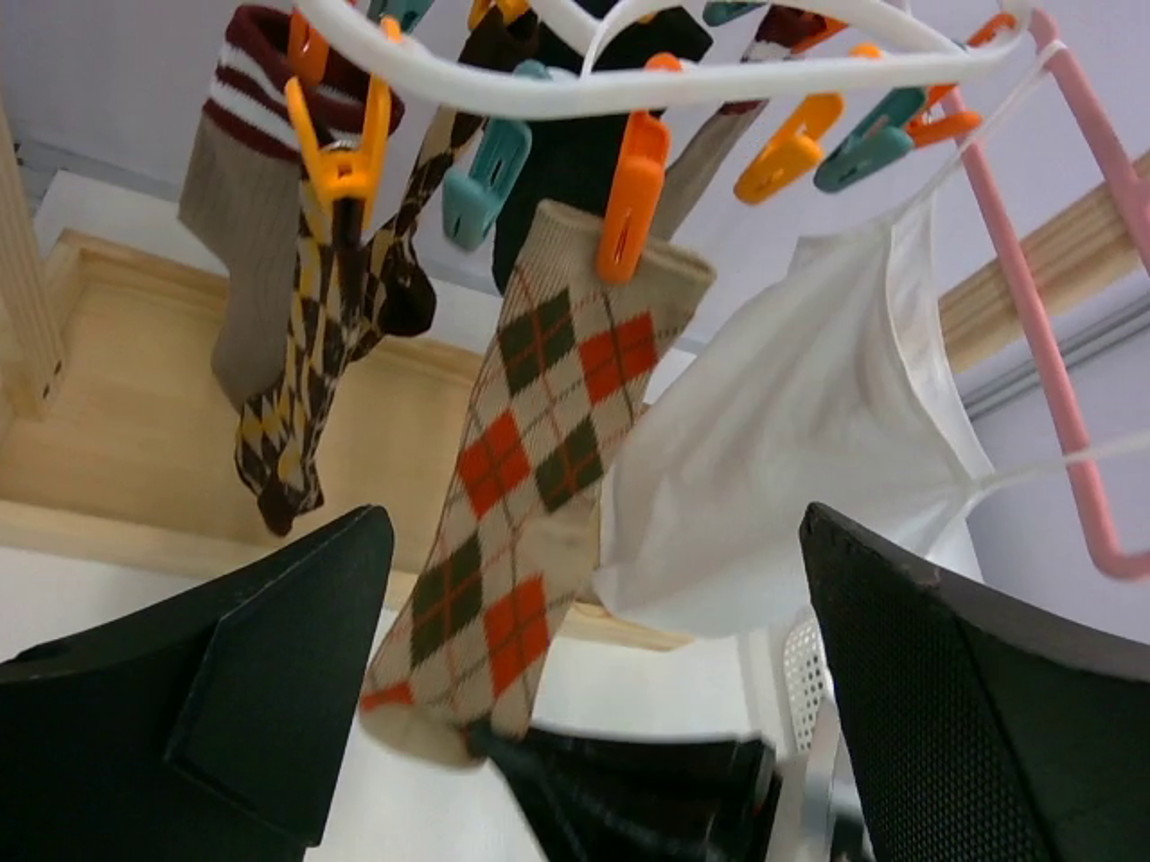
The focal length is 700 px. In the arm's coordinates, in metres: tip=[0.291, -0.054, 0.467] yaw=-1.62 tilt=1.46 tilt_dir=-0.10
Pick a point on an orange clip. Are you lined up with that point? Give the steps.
Orange clip: pixel (633, 189)
Where the gripper would land if it went straight down: (307, 766)
Gap right in the image ~ 0.017 m
Gap up in the image ~ 0.123 m
Image right, in the arm's axes = (cos(yaw), sin(yaw)) = (cos(-1.62), sin(-1.62)) = (-0.049, -0.999)
Image up, in the arm's axes = (-sin(yaw), cos(yaw)) = (0.999, -0.049)
Move = gap right * image right + gap up * image up = 0.017 * (-0.049, -0.999) + 0.123 * (0.999, -0.049) = (0.122, -0.023) m
New position = tip + move = (0.291, -0.054) + (0.122, -0.023) = (0.413, -0.077) m
Length of the move = sqrt(0.122**2 + (-0.023)**2) = 0.124 m
Lined up (within 0.02 m)? 0.124 >= 0.02, so no
